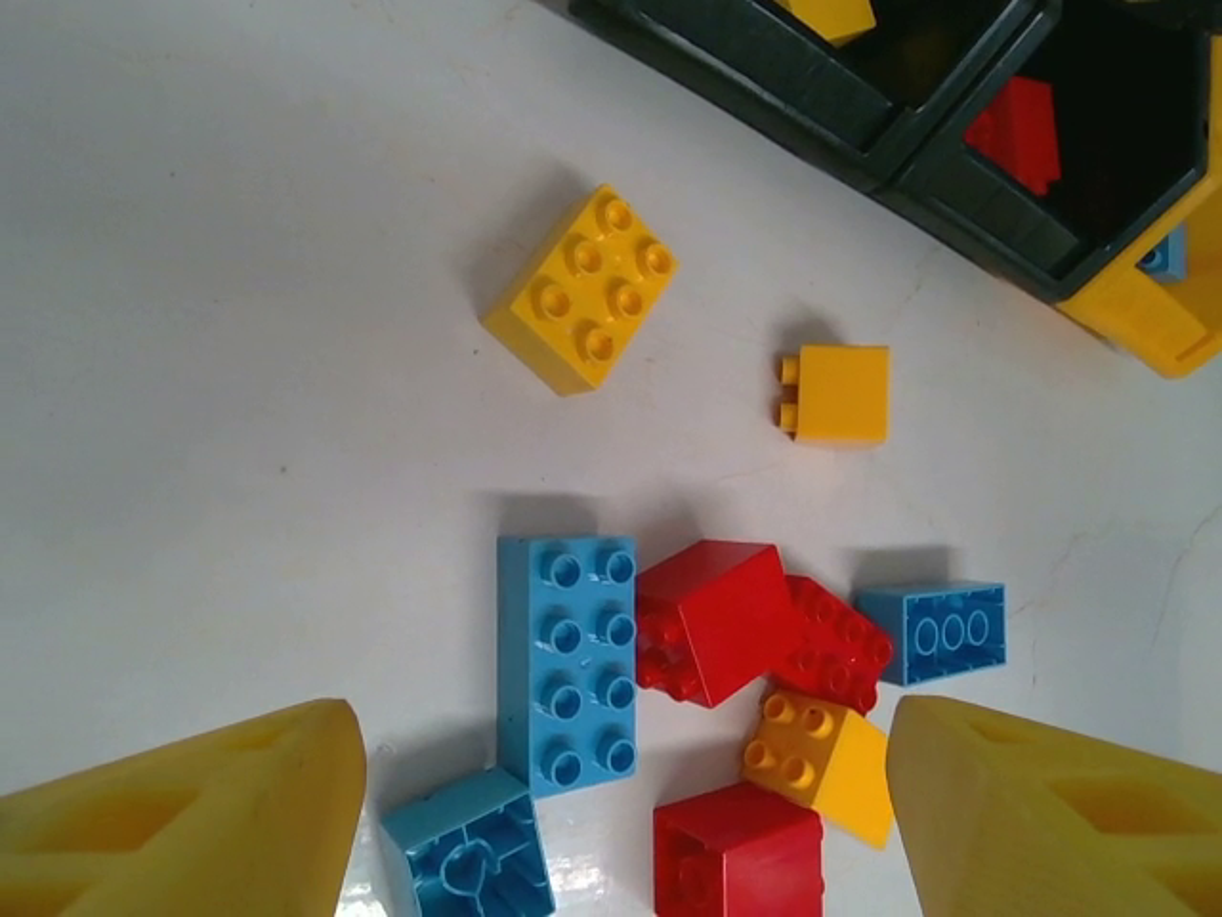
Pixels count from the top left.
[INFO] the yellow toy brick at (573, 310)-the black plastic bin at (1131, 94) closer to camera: The yellow toy brick.
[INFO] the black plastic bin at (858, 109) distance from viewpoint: 229 mm.
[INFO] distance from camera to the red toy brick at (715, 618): 200 mm.
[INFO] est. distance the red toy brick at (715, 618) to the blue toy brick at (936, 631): 113 mm.
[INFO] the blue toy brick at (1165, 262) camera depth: 366 mm.
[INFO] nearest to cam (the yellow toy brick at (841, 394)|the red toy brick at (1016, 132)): The yellow toy brick.
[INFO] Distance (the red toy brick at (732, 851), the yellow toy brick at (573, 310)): 149 mm.
